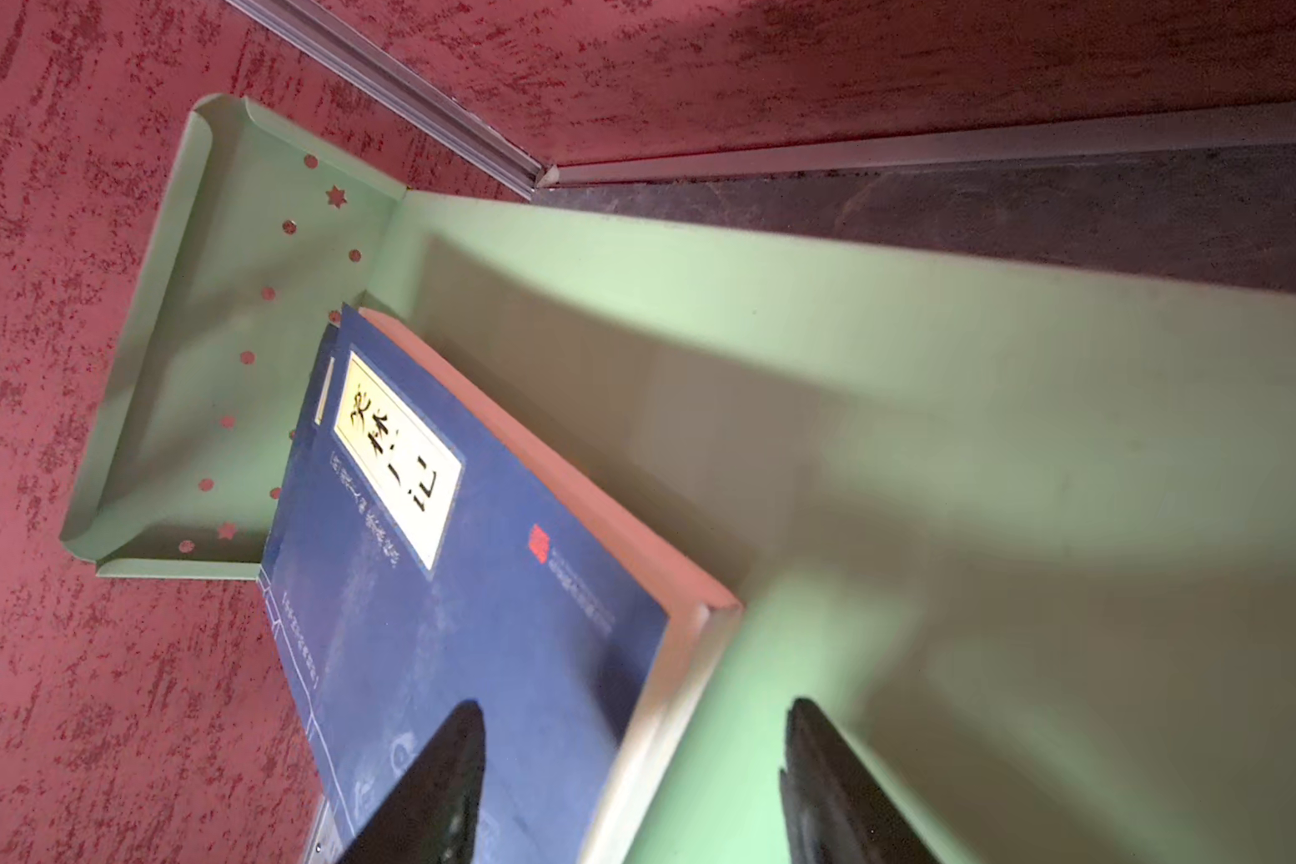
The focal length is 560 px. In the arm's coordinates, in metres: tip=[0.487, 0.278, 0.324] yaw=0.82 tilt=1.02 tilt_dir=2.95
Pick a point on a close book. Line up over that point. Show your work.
Close book: at (459, 575)
Going straight down, the gripper lands at: (641, 738)
Offset right in the image ≈ -0.060 m
Offset up in the image ≈ 0.029 m
Image right, in the arm's axes = (cos(yaw), sin(yaw)) = (cos(0.82), sin(0.82)) = (0.682, 0.731)
Image up, in the arm's axes = (-sin(yaw), cos(yaw)) = (-0.731, 0.682)
Move = offset right * image right + offset up * image up = -0.060 * (0.682, 0.731) + 0.029 * (-0.731, 0.682) = (-0.062, -0.024) m
Goal = tip + move = (0.487, 0.278) + (-0.062, -0.024) = (0.425, 0.254) m
Length of the move = sqrt((-0.062)^2 + (-0.024)^2) = 0.066 m
Lined up before moving (within 0.02 m)? 0.066 >= 0.02, so no
